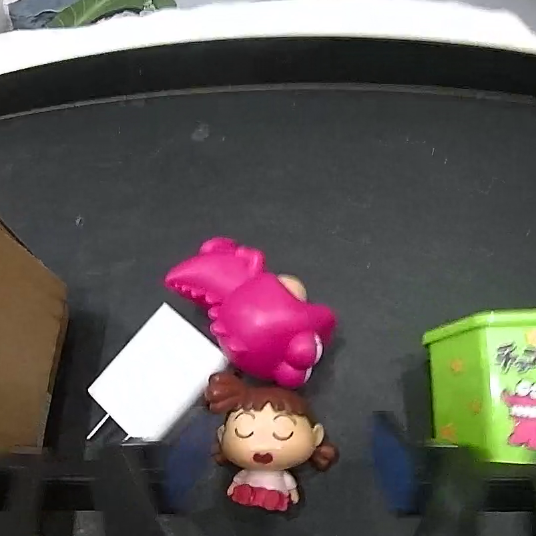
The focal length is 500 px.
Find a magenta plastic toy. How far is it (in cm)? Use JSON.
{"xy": [270, 334], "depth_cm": 17.0}
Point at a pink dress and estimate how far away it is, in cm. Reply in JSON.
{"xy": [267, 490], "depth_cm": 16.1}
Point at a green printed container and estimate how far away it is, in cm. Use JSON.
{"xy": [500, 367], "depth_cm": 14.4}
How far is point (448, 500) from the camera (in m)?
0.07
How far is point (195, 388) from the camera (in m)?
0.18
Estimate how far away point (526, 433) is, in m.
0.14
